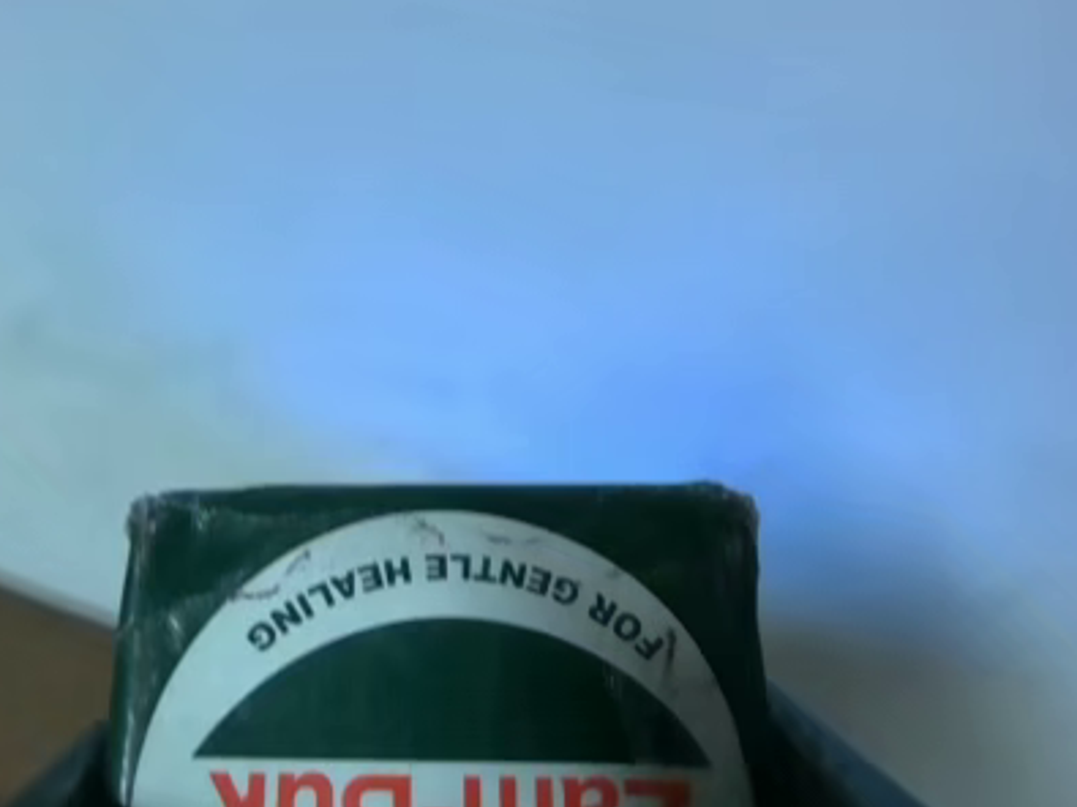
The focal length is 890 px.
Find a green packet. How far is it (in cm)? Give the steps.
Pixel: (437, 759)
Endpoints: (113, 722), (767, 722)
Size in pixels = 767 - 113 = 654 px
True size ≈ 5.7 cm
Depth = focal length × true size / size in pixels = 890 × 5.7 / 654 = 7.8 cm
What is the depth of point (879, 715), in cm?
23.4
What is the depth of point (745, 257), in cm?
17.1
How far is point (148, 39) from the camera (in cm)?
19.2
